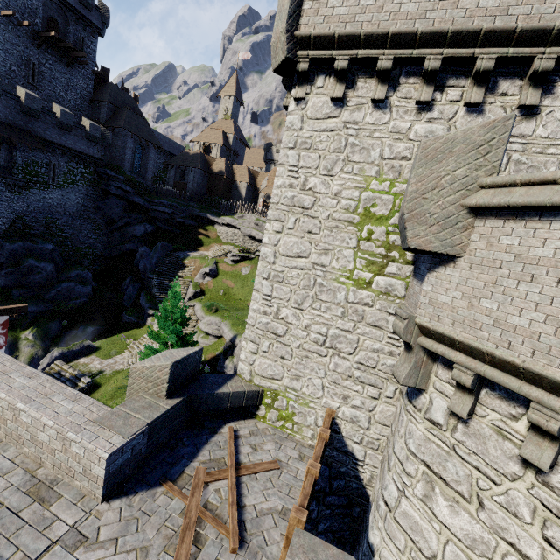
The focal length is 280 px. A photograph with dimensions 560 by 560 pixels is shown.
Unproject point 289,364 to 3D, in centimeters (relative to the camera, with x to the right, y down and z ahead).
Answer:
(26, 241, 799)

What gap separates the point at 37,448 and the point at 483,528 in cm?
823

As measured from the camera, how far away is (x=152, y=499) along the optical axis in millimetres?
5488

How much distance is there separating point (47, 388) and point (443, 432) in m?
8.44

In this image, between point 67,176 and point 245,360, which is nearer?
point 245,360

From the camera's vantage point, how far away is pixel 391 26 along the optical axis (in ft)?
20.4

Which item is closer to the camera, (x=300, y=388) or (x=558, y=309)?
(x=558, y=309)

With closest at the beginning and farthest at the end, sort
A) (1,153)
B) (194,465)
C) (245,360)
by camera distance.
(194,465)
(245,360)
(1,153)

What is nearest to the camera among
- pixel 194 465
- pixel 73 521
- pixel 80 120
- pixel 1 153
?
pixel 73 521

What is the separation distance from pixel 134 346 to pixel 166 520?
2230 cm

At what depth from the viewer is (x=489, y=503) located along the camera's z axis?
14.2ft

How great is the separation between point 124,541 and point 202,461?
2.07 metres

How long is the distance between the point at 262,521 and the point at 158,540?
73.9 inches

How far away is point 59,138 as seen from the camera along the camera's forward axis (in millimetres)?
29016

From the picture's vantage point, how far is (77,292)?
29.5 meters

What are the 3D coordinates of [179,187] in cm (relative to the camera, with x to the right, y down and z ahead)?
(-1696, -1563, 4741)

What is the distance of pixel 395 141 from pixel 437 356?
4.97 m

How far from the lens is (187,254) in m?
37.6

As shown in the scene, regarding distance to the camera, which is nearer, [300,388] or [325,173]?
[325,173]

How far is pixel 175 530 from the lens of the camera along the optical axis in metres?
5.04

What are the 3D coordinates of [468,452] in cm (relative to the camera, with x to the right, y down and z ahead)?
(314, 287, 466)

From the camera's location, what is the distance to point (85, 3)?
32719 mm

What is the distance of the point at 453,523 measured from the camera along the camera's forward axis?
473 centimetres
